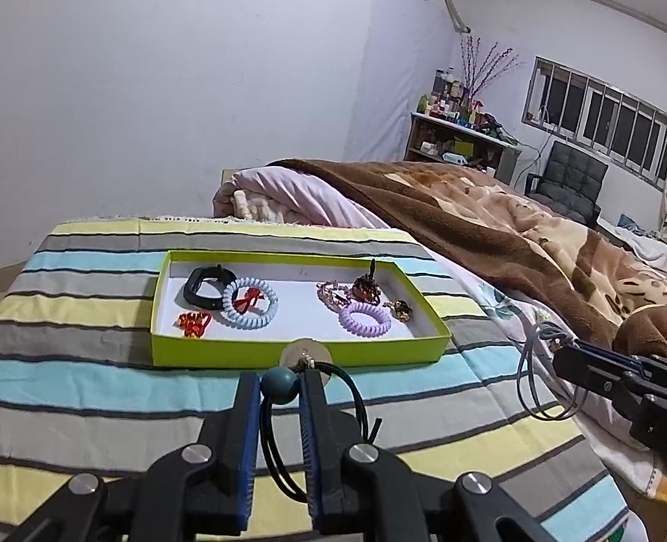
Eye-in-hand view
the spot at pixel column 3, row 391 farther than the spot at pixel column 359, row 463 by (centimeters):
12
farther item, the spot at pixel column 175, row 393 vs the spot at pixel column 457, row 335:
spot at pixel column 457, row 335
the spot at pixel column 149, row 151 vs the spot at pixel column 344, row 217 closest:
spot at pixel column 344, row 217
